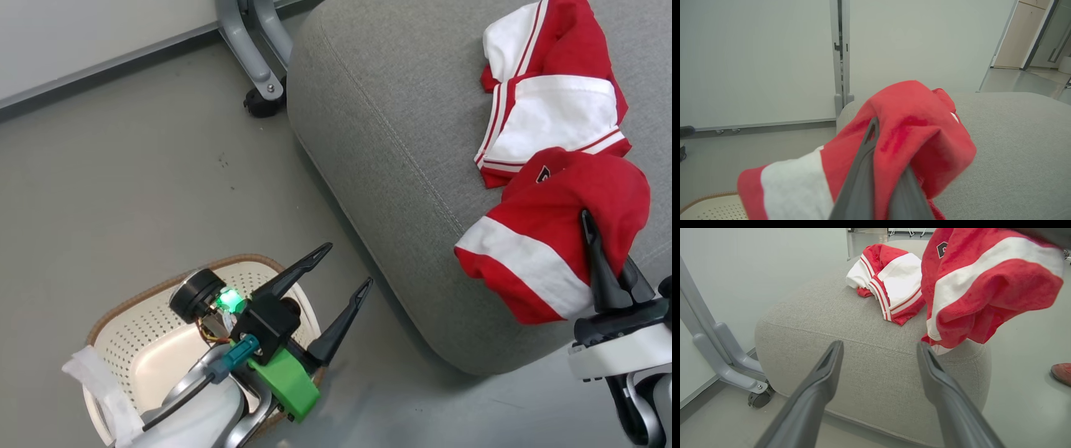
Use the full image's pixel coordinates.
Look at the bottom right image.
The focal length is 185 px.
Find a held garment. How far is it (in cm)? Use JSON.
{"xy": [980, 278], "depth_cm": 15.4}
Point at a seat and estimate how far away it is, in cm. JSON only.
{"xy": [858, 332], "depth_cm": 36.1}
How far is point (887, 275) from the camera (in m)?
0.387
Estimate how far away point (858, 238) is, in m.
3.522
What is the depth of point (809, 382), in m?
0.074
